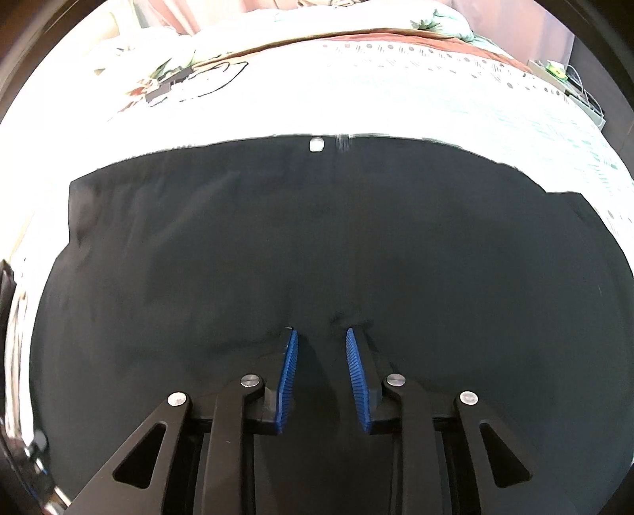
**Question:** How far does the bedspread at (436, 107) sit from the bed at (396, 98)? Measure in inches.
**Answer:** 2.1 inches

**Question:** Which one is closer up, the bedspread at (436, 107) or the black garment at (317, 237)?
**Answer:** the black garment

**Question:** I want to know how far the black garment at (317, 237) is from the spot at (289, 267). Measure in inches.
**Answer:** 0.9 inches

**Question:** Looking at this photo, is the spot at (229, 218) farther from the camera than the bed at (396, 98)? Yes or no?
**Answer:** no

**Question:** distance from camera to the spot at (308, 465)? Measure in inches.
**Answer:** 3.5 inches

